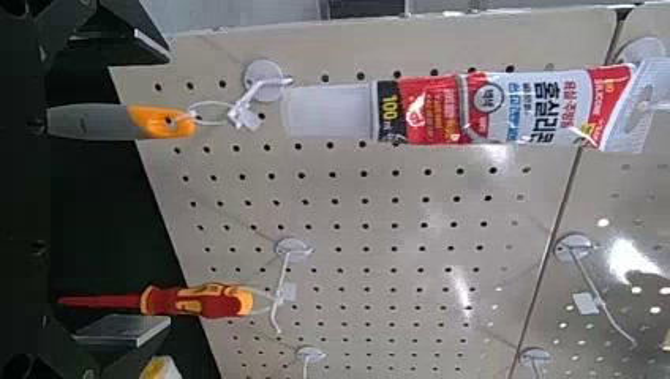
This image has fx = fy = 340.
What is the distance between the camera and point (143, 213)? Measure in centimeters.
37.8 cm
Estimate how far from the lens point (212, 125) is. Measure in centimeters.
30.6 cm
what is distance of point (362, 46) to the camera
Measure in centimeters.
26.4 cm
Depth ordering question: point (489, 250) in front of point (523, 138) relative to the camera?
no
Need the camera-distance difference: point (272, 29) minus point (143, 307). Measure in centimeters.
-4.3 cm
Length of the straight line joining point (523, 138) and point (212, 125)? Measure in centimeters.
24.6 cm
